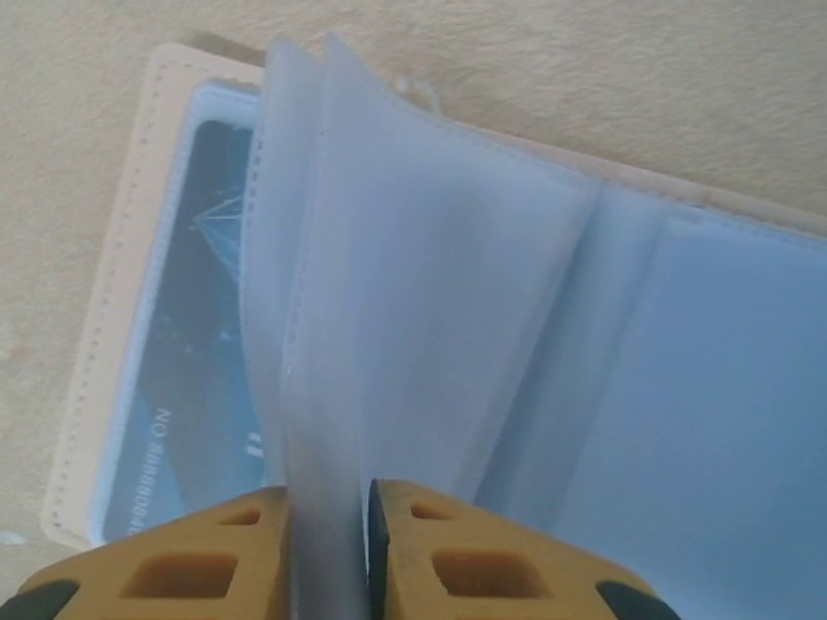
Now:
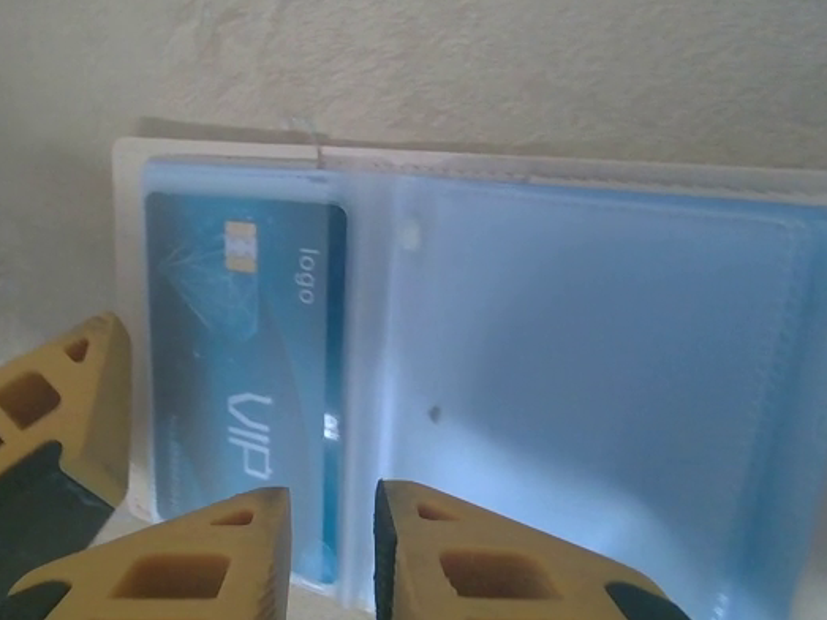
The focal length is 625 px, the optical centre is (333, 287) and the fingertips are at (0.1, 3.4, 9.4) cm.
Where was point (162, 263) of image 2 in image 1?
[202, 214]
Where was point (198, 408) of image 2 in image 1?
[208, 404]
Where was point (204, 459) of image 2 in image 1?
[199, 470]
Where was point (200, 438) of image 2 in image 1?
[199, 443]
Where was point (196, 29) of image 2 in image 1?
out of view
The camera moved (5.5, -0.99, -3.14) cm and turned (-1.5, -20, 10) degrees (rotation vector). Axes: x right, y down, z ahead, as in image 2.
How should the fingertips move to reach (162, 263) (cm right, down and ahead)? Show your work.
Match in image 1: (202, 214)
Lens distortion: small
Corrected for the turn = (202, 214) rotated by (1.5, 20, -10) degrees = (409, 203)
Shift in x = 409 - 162 = 247 px
Pixels from centre = 409 - 333 = 76 px
Depth = (focal length * move right - pixels from centre * move ahead) / shift = (625 * 5.5 - 76 * (-3.14)) / 247 = (3437.5 - (-238.64)) / 247 = 3676.14 / 247 = 14.9 cm
Right of the camera = (x - centre x) * depth / focal length = (162 - 333) * 14.9 / 625 = -4.1 cm
Down from the camera = (y - centre y) * depth / focal length = (263 - 287) * 14.9 / 625 = -0.6 cm
Offset = (right, down, depth) - fingertips = (-4.1, -0.6, 14.9) - (0.1, 3.4, 9.4) = (-4.2, -4.0, 5.5) cm
If I closed now, would that point be between the fingertips? no
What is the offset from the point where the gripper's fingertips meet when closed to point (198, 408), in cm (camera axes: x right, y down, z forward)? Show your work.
Match in image 1: (208, 404)
Lens distortion: small
Corrected for the turn = (208, 404) rotated by (1.5, 20, -10) degrees = (448, 387)
Shift in x = 448 - 198 = 250 px
Pixels from centre = 448 - 333 = 115 px
Depth = (focal length * move right - pixels from centre * move ahead) / shift = (625 * 5.5 - 115 * (-3.14)) / 250 = (3437.5 - (-361.1)) / 250 = 3798.6 / 250 = 15.2 cm
Right of the camera = (x - centre x) * depth / focal length = (198 - 333) * 15.2 / 625 = -3.3 cm
Down from the camera = (y - centre y) * depth / focal length = (408 - 287) * 15.2 / 625 = 2.9 cm
Offset = (right, down, depth) - fingertips = (-3.3, 2.9, 15.2) - (0.1, 3.4, 9.4) = (-3.4, -0.5, 5.8) cm
If I closed now, would that point be between the fingertips? no
